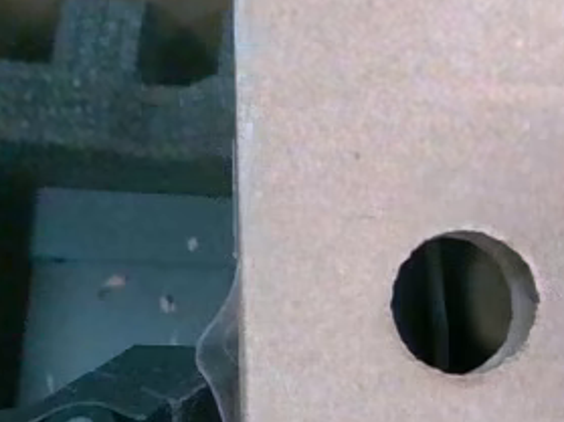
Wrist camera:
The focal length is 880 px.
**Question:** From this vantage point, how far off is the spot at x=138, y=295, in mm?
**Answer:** Roughly 505 millimetres from the viewpoint.

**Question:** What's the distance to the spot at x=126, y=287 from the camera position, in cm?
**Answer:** Somewhere near 50.6 centimetres.

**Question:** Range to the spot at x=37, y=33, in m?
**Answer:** It's roughly 0.495 metres from the lens.

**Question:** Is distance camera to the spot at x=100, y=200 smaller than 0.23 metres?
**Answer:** No.

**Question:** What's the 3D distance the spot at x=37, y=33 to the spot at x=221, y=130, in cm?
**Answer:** I get 13.0 centimetres.

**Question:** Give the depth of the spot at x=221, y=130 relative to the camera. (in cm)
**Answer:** About 43.7 centimetres from the camera.

